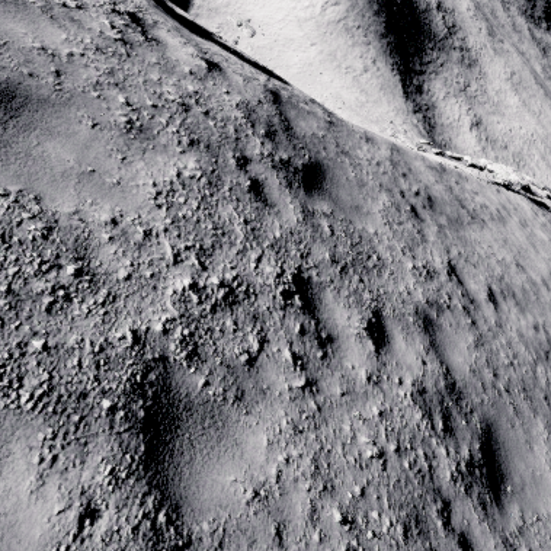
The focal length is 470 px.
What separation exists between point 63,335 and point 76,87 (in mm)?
2543

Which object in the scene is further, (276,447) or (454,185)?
(454,185)

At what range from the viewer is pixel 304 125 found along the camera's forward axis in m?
7.40

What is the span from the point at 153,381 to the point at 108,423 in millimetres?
430

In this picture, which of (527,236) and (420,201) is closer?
(420,201)

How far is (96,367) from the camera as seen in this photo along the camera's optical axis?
2.73 meters

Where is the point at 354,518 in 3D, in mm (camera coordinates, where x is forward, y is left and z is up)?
(3280, -584, -1813)

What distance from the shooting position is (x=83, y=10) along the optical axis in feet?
17.1

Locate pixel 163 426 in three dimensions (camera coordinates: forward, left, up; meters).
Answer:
(2.76, 0.69, -0.94)

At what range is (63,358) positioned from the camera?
2627 mm

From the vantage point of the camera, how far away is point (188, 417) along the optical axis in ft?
9.54

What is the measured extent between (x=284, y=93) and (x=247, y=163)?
3.00 m

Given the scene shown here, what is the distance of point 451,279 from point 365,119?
50.4 m

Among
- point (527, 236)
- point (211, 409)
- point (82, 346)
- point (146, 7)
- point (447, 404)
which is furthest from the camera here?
point (527, 236)

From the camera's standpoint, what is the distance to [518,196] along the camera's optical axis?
746 inches

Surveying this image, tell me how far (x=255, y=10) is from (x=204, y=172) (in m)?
67.4

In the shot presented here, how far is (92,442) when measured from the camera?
243cm

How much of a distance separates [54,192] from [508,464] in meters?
5.40

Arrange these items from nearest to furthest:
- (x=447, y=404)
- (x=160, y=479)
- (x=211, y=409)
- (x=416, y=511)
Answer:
(x=160, y=479) → (x=211, y=409) → (x=416, y=511) → (x=447, y=404)

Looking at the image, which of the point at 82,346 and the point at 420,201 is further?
the point at 420,201

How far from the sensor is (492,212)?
12949 mm

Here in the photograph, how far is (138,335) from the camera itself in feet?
10.0

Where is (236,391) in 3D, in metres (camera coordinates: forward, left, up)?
(3.30, 0.29, -0.86)
